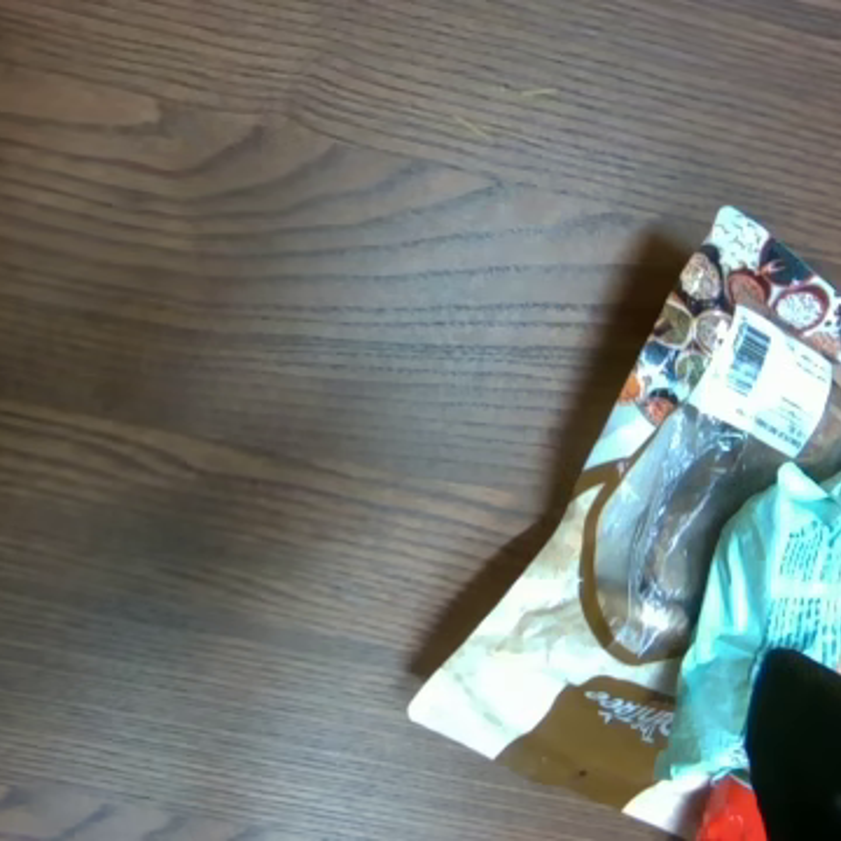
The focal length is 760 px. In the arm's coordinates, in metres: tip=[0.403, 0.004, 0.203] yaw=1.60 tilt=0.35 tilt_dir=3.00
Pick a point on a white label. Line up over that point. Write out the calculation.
White label: pixel (765, 384)
Where the gripper would land: (305, 449)
Gap right in the picture: about 0.163 m
Gap up in the picture: about 0.029 m
Picture right, in the arm's axes = (cos(yaw), sin(yaw)) = (cos(1.60), sin(1.60)) = (-0.029, 1.000)
Picture up, in the arm's axes = (-sin(yaw), cos(yaw)) = (-1.000, -0.029)
Move = gap right * picture right + gap up * picture up = 0.163 * (-0.029, 1.000) + 0.029 * (-1.000, -0.029) = (-0.034, 0.162) m
New position = tip + move = (0.403, 0.004) + (-0.034, 0.162) = (0.369, 0.166) m
Distance to move = sqrt((-0.034)^2 + 0.162^2) = 0.166 m
Lined up already (within 0.02 m)? 0.166 >= 0.02, so no
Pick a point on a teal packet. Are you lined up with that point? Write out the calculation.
Teal packet: pixel (795, 538)
Where the gripper would land: (305, 449)
Gap right in the picture: about 0.170 m
Gap up in the picture: about -0.024 m
Picture right, in the arm's axes = (cos(yaw), sin(yaw)) = (cos(1.60), sin(1.60)) = (-0.029, 1.000)
Picture up, in the arm's axes = (-sin(yaw), cos(yaw)) = (-1.000, -0.029)
Move = gap right * picture right + gap up * picture up = 0.170 * (-0.029, 1.000) + (-0.024) * (-1.000, -0.029) = (0.019, 0.171) m
New position = tip + move = (0.403, 0.004) + (0.019, 0.171) = (0.422, 0.175) m
Distance to move = sqrt(0.019^2 + 0.171^2) = 0.172 m
Lined up (within 0.02 m)? 0.172 >= 0.02, so no
